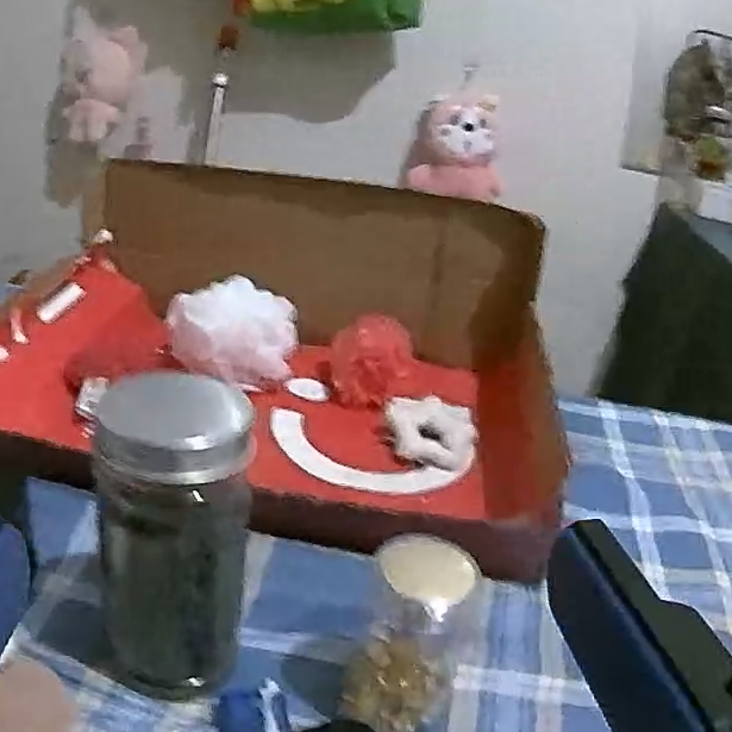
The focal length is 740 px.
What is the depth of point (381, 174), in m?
1.46
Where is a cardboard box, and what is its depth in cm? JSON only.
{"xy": [438, 263], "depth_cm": 56.4}
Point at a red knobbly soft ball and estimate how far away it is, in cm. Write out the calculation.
Position in the image: (371, 355)
Opposite edges: (372, 314), (372, 407)
Apparent size = 407 - 314 = 93 px
True size ≈ 6.8 cm
Depth = focal length · true size / apparent size = 740 · 6.8 / 93 = 54.1 cm
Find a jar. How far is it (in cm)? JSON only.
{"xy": [173, 446], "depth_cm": 22.8}
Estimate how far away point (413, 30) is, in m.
1.34
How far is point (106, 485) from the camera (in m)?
0.24
